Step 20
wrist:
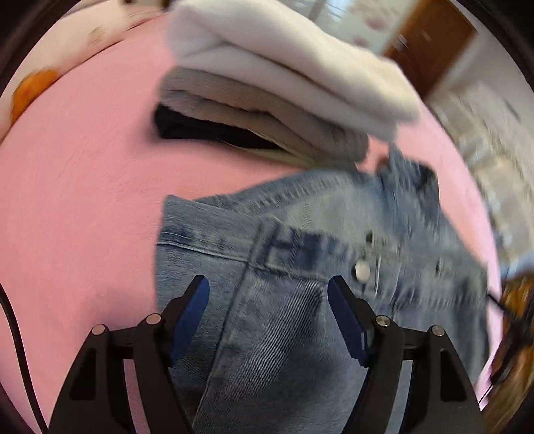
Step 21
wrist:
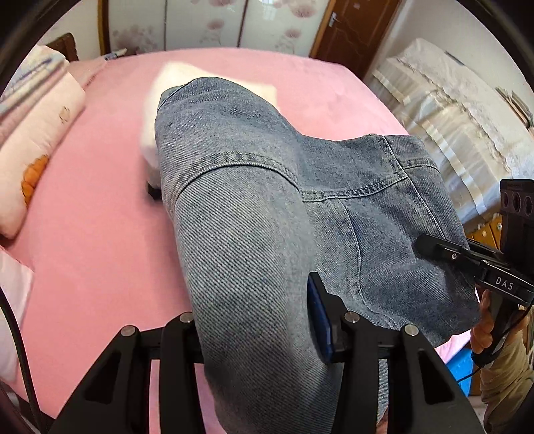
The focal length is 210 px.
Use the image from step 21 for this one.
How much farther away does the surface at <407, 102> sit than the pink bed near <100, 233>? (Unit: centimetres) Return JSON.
{"value_cm": 67.6}
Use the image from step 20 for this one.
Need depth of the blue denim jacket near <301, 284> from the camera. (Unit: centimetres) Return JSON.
{"value_cm": 13.9}
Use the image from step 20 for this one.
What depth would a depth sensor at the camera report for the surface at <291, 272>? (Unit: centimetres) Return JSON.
{"value_cm": 14.2}
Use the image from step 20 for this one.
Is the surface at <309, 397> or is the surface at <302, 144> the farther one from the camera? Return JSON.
{"value": "surface at <302, 144>"}
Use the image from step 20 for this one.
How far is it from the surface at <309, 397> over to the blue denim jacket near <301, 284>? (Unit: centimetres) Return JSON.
{"value_cm": 8.8}
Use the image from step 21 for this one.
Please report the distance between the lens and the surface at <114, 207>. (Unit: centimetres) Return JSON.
{"value_cm": 39.6}
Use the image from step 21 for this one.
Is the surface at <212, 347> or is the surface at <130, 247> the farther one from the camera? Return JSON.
{"value": "surface at <130, 247>"}
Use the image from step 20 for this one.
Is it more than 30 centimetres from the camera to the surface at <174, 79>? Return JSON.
{"value": false}
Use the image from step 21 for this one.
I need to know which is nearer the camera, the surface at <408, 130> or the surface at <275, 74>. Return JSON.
{"value": "surface at <275, 74>"}
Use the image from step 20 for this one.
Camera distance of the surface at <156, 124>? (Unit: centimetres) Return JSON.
{"value_cm": 18.2}
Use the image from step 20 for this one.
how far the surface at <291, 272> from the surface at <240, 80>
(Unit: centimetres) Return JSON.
{"value_cm": 16.4}
